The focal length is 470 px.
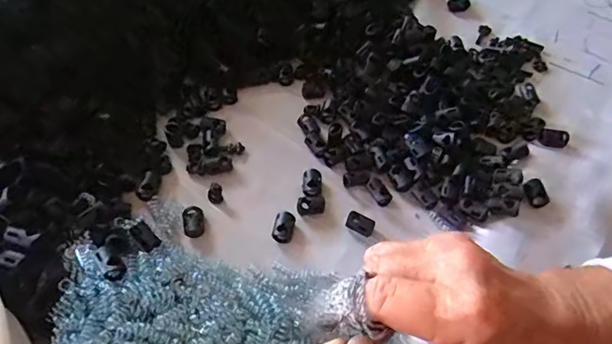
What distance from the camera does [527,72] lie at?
0.414m

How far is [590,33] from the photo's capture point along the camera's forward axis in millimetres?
445

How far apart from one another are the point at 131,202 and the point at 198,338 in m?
0.120

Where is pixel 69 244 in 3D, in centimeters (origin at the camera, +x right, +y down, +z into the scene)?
(-14.6, 4.4, 29.4)

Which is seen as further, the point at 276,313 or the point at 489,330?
the point at 276,313

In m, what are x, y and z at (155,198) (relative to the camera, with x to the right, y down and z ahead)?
(-0.109, 0.019, 0.343)

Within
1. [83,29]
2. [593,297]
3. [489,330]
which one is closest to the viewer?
[489,330]

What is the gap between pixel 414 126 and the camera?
370 millimetres

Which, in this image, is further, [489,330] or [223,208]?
[223,208]

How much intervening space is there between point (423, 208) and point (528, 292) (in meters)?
0.125

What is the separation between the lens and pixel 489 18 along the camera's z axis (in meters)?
0.466

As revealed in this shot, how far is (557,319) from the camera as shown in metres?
0.223

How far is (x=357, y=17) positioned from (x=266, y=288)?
0.259m

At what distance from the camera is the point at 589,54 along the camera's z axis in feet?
1.408

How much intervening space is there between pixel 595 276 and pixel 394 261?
4.53 inches

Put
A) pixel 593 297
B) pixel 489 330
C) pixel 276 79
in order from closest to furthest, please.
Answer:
1. pixel 489 330
2. pixel 593 297
3. pixel 276 79

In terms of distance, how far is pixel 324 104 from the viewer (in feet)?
1.301

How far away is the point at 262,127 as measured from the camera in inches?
15.36

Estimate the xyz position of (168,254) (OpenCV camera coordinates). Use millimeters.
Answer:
(-88, 53, 306)

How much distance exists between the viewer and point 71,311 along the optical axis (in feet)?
0.878

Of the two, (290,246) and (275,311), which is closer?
(275,311)

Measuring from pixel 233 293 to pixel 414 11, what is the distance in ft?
1.102

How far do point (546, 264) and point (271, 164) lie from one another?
0.685 ft
